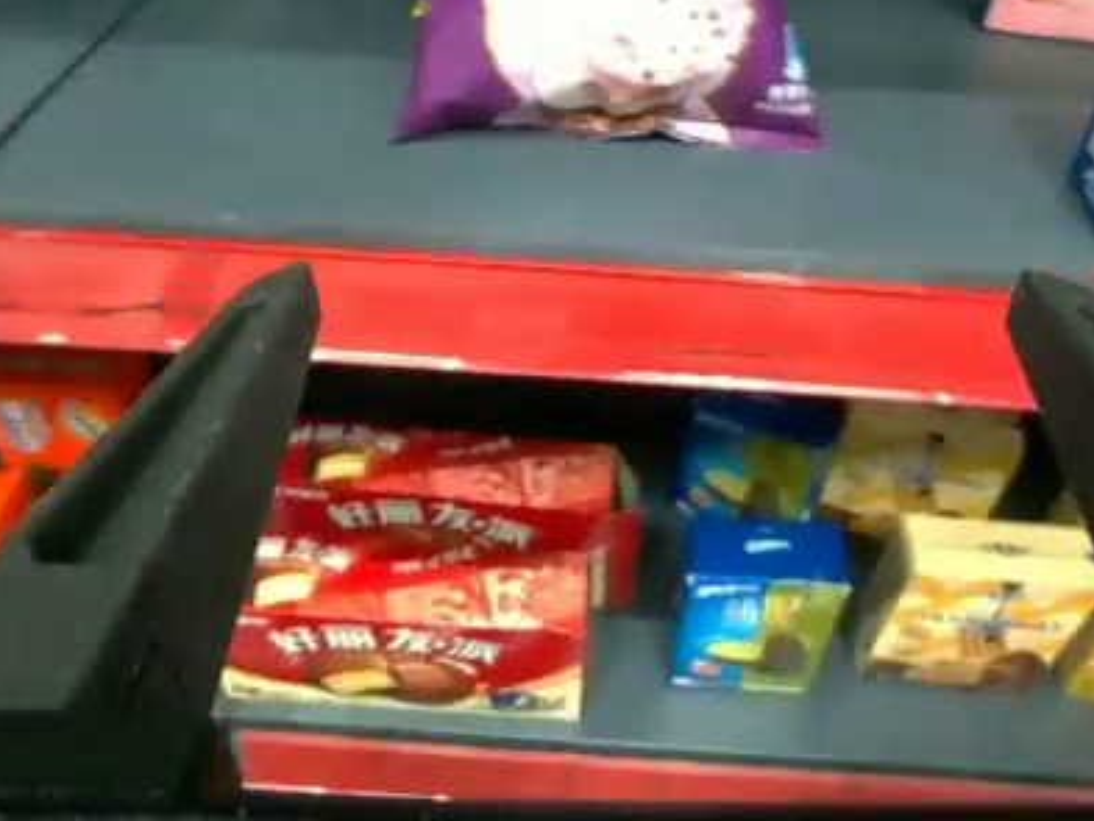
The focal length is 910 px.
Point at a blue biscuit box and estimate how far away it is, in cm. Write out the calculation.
Location: (766, 571)
Endpoints: (684, 601), (842, 608)
Size in the image = √((842 - 684)² + (608 - 601)²) = 158 px
Actual size ≈ 9.9 cm
Depth = focal length · actual size / size in the image = 910 · 9.9 / 158 = 57.0 cm
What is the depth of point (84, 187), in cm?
31.9
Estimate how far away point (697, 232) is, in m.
0.326
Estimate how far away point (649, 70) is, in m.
0.336
